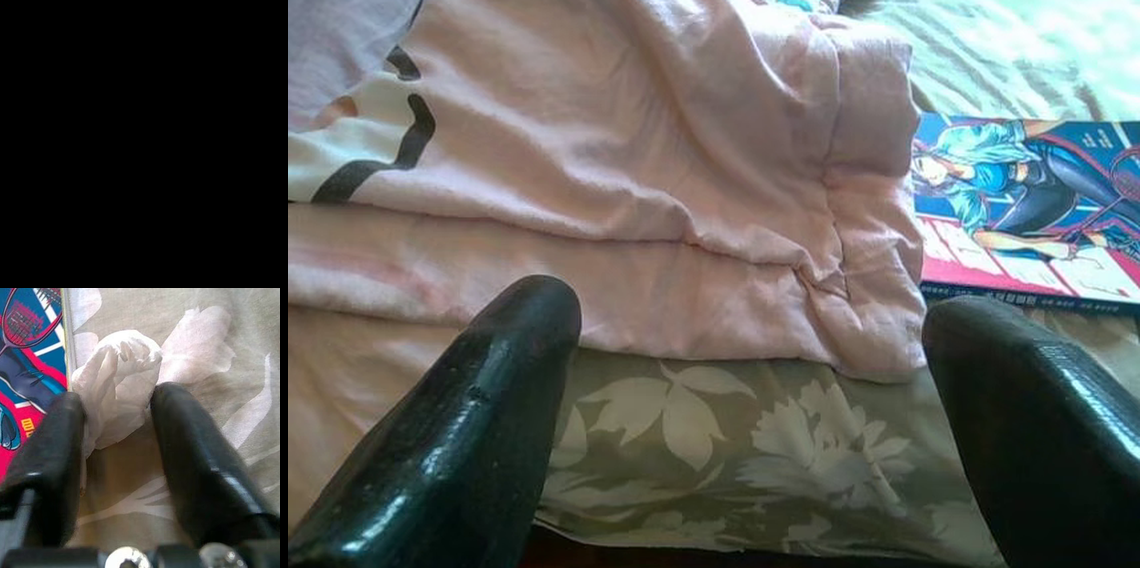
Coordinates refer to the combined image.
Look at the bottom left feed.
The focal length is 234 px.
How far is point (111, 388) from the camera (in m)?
0.09
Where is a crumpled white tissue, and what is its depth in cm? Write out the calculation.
Position in the image: (117, 370)
Edge pixels: (109, 335), (128, 434)
Span in the image = sqrt((128 - 109)**2 + (434 - 335)**2) = 101 px
Physical span ~ 4.1 cm
Depth = focal length * physical span / span in the image = 234 * 4.1 / 101 = 9.5 cm
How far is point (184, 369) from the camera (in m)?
0.10
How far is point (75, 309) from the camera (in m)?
0.12
